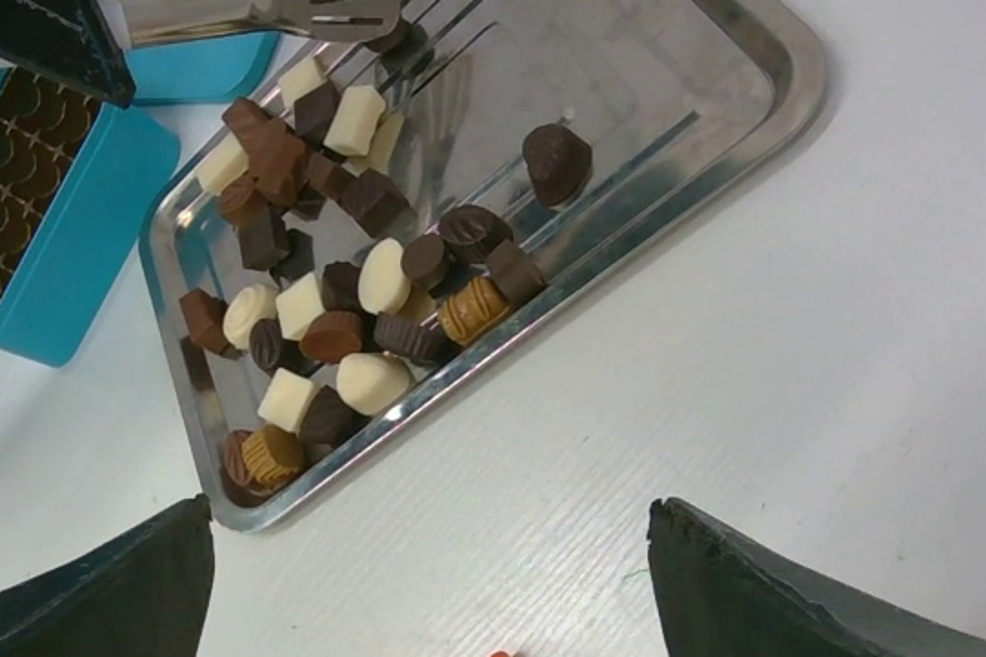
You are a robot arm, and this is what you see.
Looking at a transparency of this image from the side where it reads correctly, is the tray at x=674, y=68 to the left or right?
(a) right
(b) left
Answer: (a) right
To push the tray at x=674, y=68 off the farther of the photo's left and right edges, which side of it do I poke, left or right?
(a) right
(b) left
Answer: (a) right
